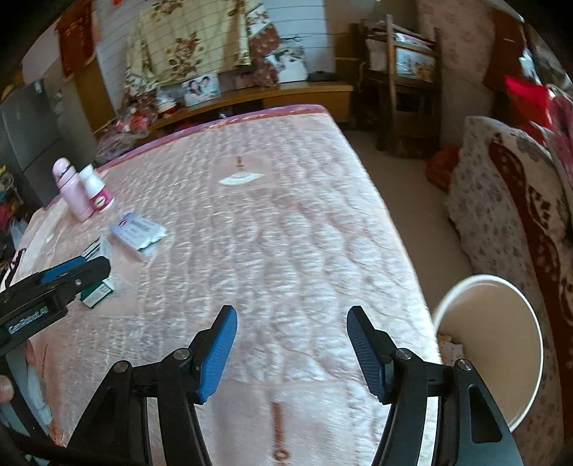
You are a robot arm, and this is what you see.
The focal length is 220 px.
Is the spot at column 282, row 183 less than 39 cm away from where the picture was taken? Yes
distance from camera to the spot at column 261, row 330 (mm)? About 169 mm from the camera.
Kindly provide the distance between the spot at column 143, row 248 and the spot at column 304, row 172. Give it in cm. Around 24.1 cm, point to point.
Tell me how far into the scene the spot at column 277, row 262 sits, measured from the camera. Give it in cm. Roughly 20.9 cm from the viewpoint.
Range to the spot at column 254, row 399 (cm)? The camera is 13.4 cm from the spot at column 254, row 399.
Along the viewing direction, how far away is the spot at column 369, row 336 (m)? Looks like 0.083 m.
